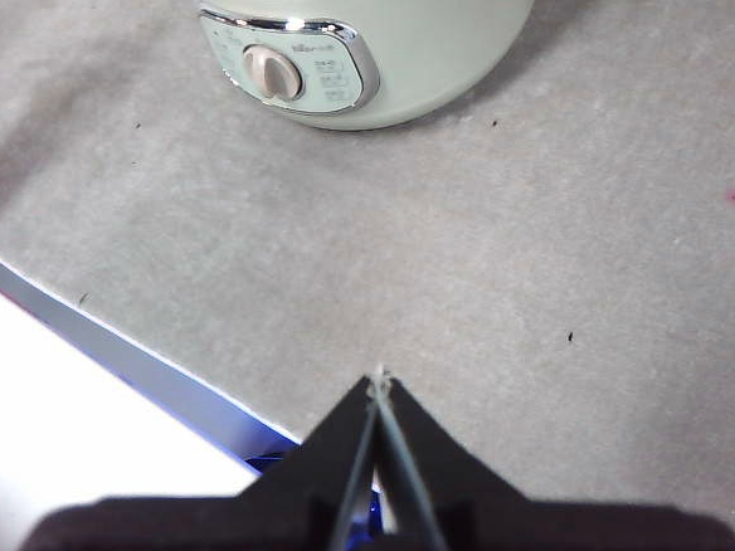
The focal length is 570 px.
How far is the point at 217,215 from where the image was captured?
0.430 metres

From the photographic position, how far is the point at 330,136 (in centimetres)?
43.4

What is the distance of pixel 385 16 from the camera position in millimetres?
317

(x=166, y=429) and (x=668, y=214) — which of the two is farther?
(x=166, y=429)

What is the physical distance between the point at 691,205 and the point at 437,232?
155mm

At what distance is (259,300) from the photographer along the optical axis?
0.392m

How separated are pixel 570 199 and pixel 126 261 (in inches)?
12.65

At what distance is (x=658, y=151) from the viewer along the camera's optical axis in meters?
0.361

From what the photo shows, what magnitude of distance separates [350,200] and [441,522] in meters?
0.347

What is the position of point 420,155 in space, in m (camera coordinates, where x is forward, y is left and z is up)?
(0.407, -0.038, 0.086)

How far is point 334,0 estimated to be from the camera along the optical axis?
0.308 meters

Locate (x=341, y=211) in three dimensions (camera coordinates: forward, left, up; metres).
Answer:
(0.404, 0.018, 0.045)

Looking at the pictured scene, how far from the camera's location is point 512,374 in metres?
0.329

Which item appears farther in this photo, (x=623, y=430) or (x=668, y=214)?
(x=668, y=214)

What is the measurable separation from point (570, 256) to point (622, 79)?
0.138 m

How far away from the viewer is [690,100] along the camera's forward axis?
36.9 cm

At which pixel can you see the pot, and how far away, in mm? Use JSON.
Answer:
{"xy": [413, 53], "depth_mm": 342}

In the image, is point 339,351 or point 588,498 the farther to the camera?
point 339,351
